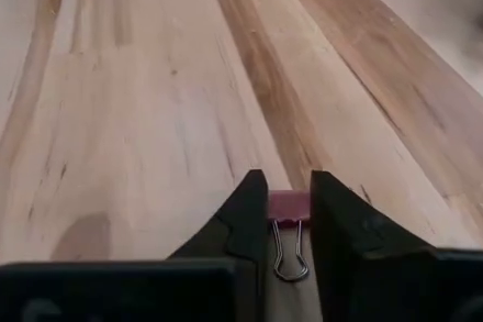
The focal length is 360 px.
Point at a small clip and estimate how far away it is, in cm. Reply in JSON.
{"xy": [281, 204], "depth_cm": 10.5}
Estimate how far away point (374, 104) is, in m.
0.136
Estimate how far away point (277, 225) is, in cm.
10.1
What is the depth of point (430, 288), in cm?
3.9
